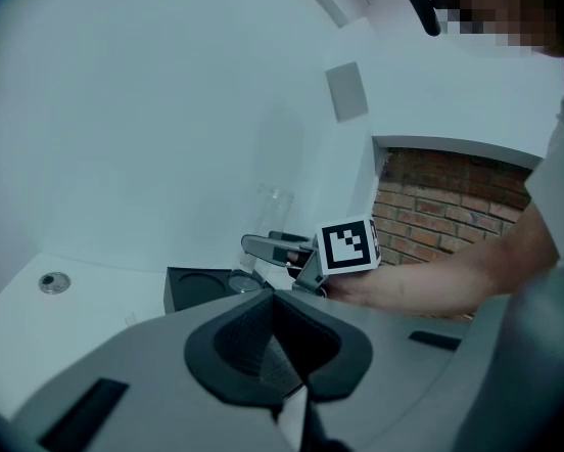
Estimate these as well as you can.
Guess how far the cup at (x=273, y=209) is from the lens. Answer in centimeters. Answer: Roughly 26.6 centimeters.
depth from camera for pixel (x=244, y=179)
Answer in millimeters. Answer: Close to 403 millimeters.
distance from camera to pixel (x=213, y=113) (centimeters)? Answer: Looks like 29.3 centimeters.
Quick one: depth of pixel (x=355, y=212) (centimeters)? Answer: Depth: 56.3 centimeters.
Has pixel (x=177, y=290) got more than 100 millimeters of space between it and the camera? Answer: Yep
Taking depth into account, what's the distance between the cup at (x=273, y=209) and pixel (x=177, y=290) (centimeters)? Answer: About 21.0 centimeters, straight-line.
